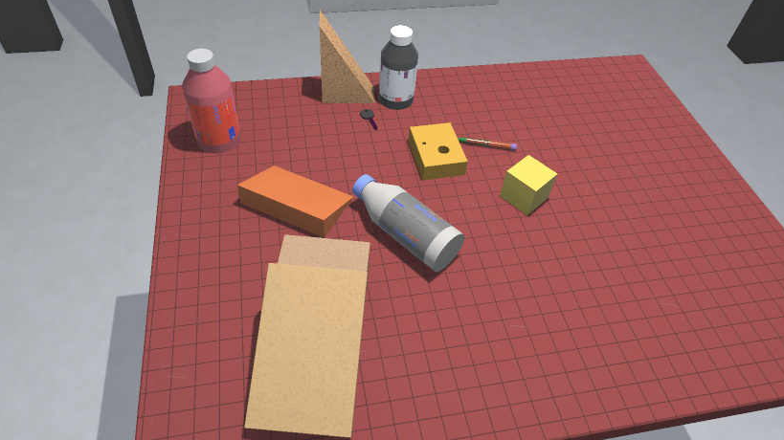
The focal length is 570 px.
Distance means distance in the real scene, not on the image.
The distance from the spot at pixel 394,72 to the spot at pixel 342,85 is 82 millimetres.
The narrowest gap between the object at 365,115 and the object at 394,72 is 23 millimetres.
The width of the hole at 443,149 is 16 millimetres.
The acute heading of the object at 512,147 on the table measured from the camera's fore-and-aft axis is 86°.
